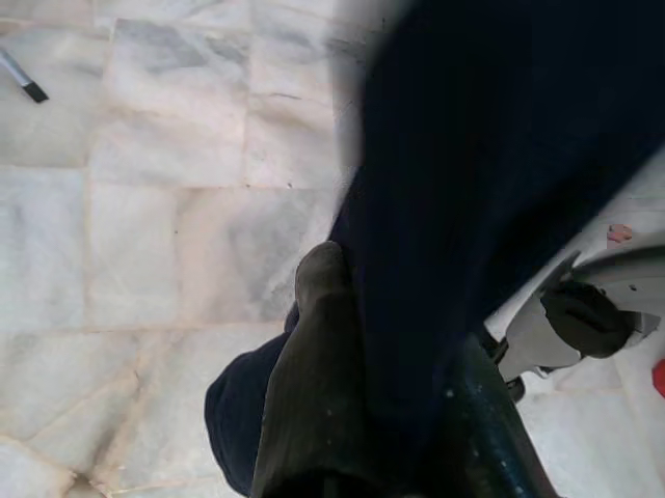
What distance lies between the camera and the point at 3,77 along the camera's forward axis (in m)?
0.801

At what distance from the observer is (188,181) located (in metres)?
0.787

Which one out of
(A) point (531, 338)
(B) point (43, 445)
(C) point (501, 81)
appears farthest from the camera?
(B) point (43, 445)

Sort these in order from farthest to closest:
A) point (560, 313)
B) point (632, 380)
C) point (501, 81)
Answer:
1. point (632, 380)
2. point (560, 313)
3. point (501, 81)

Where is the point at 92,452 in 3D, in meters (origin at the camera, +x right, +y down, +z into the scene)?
(-0.372, 0.310, 0.642)

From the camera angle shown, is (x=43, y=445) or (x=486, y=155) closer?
(x=486, y=155)

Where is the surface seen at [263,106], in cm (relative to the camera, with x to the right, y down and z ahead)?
(-14.8, -29.3, 85.5)

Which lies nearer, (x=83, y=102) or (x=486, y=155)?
(x=486, y=155)

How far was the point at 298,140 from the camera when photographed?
0.845 meters

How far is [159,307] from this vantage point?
0.712 meters

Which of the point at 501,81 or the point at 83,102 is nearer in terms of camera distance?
the point at 501,81

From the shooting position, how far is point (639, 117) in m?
0.086

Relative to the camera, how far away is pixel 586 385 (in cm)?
82.3

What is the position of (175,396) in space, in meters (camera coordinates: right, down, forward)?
(-0.260, 0.237, 0.678)

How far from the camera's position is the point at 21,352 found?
66.6 centimetres

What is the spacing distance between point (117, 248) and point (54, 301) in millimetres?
128

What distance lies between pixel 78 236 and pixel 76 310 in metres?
0.131

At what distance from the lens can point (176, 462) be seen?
653mm

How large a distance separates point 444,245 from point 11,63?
0.972m

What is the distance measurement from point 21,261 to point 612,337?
0.842m

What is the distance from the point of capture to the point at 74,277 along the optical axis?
0.708 m

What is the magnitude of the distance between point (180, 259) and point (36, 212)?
265 millimetres
